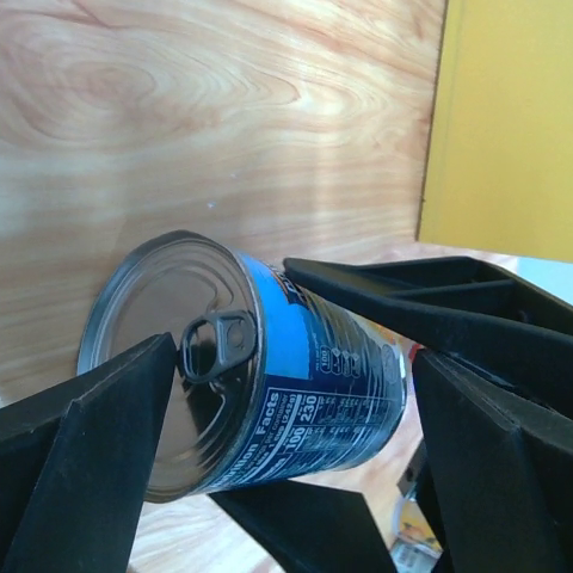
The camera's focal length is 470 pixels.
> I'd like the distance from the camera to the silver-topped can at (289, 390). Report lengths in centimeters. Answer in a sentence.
The camera sees the silver-topped can at a depth of 14.1 centimeters.
